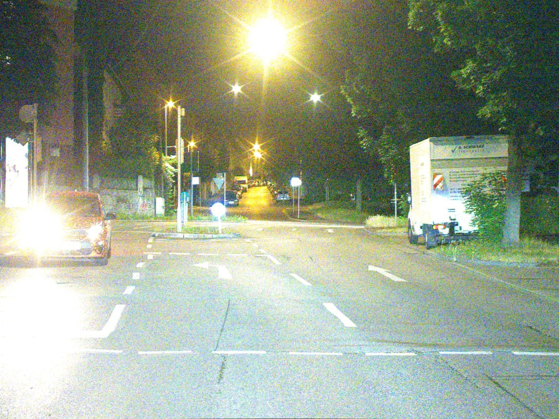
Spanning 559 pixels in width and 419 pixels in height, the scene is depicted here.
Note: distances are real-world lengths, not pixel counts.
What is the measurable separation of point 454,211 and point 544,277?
922 cm

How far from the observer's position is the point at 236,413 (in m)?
8.32

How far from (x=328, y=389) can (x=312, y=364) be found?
130 cm

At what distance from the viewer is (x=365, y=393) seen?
9.28 meters

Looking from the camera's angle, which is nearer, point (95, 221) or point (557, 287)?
point (557, 287)

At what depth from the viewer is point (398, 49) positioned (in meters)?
43.3

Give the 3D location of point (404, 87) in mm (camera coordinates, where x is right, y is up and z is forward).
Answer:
(4426, 4297, 42447)

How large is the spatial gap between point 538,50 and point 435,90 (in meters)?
17.7

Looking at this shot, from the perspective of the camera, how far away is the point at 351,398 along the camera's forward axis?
9.11 m

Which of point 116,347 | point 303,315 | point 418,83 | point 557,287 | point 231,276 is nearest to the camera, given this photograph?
point 116,347

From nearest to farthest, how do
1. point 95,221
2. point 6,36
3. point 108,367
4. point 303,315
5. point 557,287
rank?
point 108,367 < point 303,315 < point 557,287 < point 95,221 < point 6,36

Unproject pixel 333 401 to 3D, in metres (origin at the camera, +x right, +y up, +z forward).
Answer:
(0.40, -1.42, 8.91)

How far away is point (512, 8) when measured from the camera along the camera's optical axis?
25.9 meters

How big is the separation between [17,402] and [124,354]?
2.63 m

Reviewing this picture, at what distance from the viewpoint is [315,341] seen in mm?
12602

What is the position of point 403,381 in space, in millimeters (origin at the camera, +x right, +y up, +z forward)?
(1025, -1420, 9957)

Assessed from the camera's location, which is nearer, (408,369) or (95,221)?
(408,369)

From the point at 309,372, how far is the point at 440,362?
4.51ft

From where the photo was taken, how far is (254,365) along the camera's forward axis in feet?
35.3

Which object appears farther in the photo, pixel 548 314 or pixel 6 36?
pixel 6 36

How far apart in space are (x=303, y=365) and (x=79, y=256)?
14022 mm

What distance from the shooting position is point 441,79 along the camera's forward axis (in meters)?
42.7

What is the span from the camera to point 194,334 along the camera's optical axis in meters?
13.0
